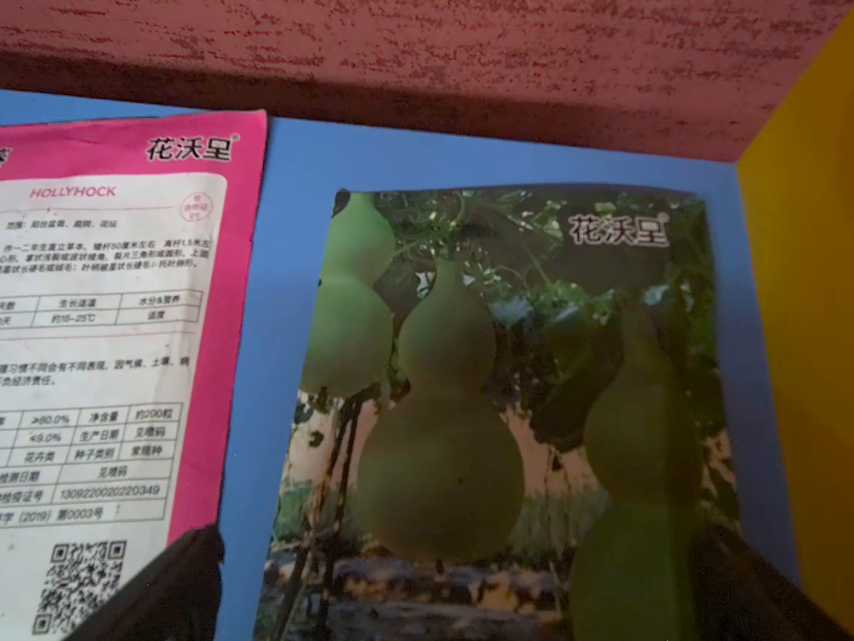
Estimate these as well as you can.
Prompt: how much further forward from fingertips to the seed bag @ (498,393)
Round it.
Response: Approximately 4 centimetres.

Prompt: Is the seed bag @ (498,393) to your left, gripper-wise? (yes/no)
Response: No.

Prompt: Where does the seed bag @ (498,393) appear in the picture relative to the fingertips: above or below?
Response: Above.

